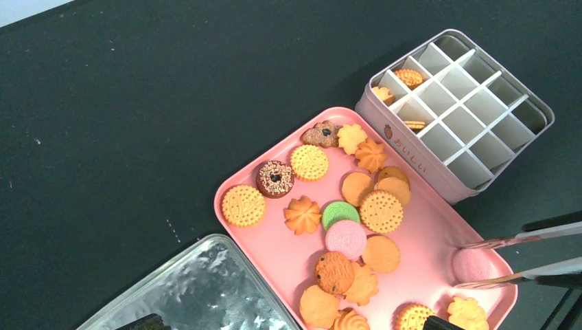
The distance from the camera to the point at (217, 91) is forty centimetres.
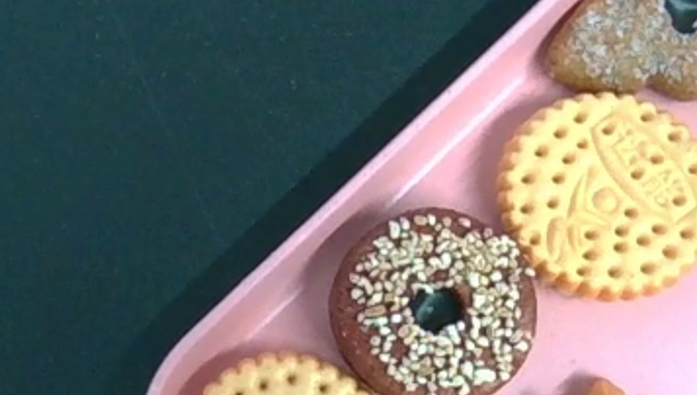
The distance from the camera to the point at (621, 272) is nineteen centimetres.
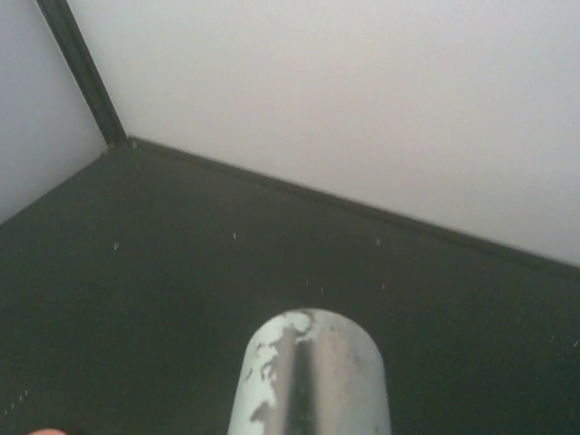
The distance from the camera to the point at (550, 89) is thirty-three centimetres.
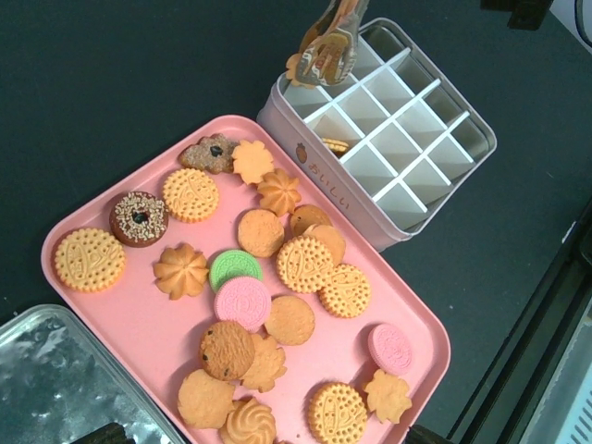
The distance from the camera to the point at (281, 355) is thirty-one centimetres.
